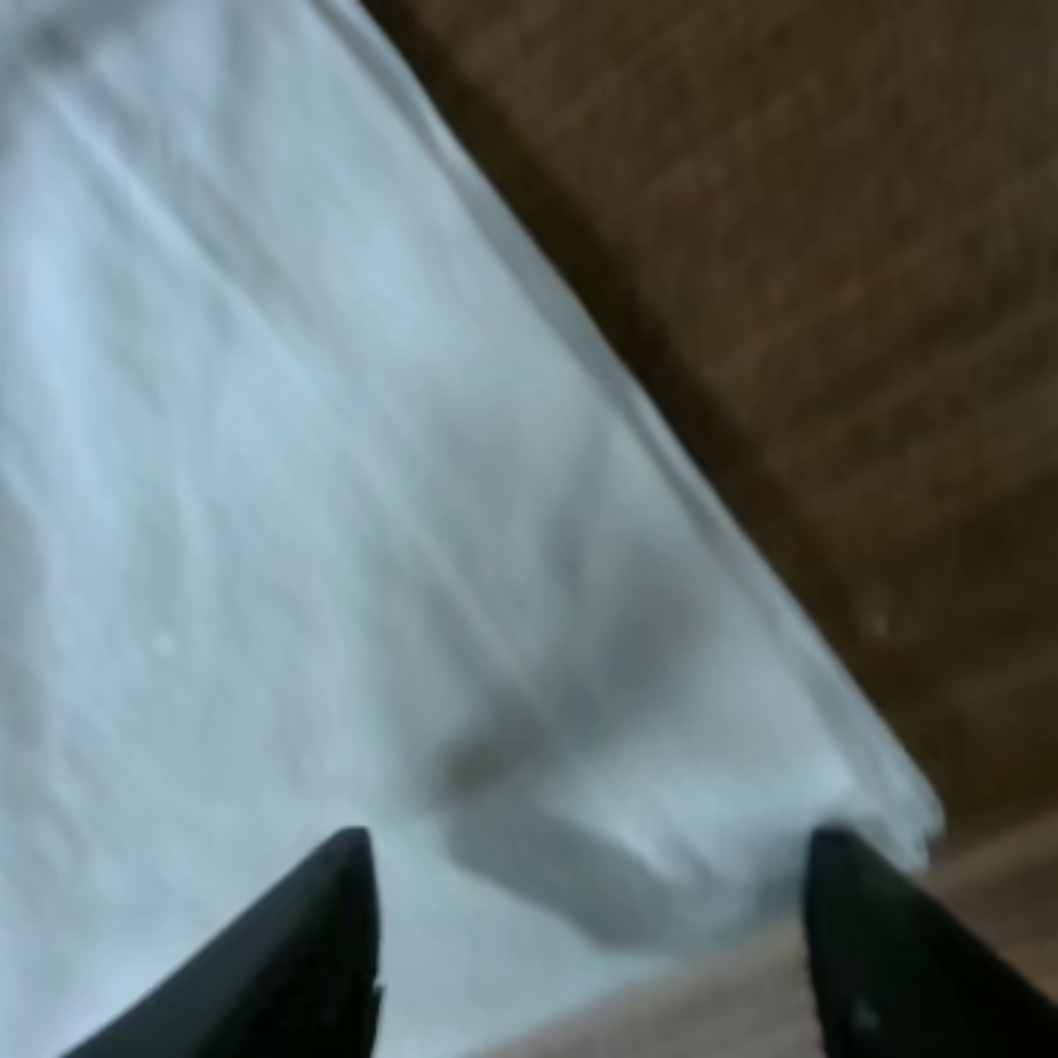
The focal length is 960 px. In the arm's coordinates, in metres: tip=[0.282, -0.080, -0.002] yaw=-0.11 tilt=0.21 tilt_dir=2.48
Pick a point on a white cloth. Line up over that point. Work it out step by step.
White cloth: at (221, 553)
Where the gripper would land: (630, 813)
Gap right in the picture ≈ -0.046 m
Gap up in the picture ≈ 0.027 m
Picture right, in the arm's axes = (cos(yaw), sin(yaw)) = (cos(-0.11), sin(-0.11)) = (0.994, -0.110)
Picture up, in the arm's axes = (-sin(yaw), cos(yaw)) = (0.110, 0.994)
Move = gap right × picture right + gap up × picture up = -0.046 × (0.994, -0.110) + 0.027 × (0.110, 0.994) = (-0.043, 0.032) m
Target = tip + move = (0.282, -0.080) + (-0.043, 0.032) = (0.239, -0.048) m
Distance to move = √((-0.043)² + 0.032²) = 0.054 m
Lined up before the move (within 0.02 m)? 0.054 ≥ 0.02, so no
